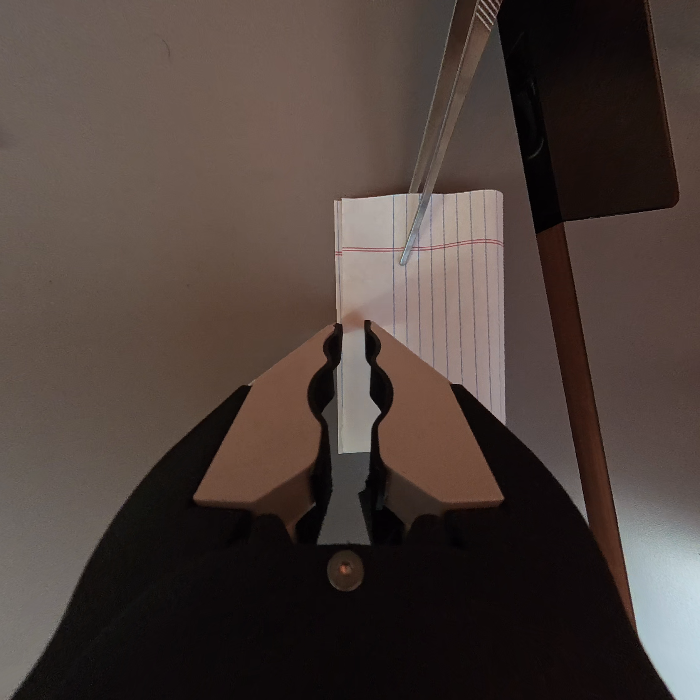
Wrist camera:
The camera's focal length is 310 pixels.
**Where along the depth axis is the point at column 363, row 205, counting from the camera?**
About 16.1cm

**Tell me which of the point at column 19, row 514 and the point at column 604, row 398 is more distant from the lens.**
The point at column 604, row 398

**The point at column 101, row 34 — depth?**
About 14.0cm

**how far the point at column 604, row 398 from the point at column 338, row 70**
About 23.8cm

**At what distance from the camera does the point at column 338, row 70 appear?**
About 16.1cm

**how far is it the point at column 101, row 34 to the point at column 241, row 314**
About 13.4cm

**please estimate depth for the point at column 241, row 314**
About 14.8cm

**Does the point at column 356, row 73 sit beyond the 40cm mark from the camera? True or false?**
False

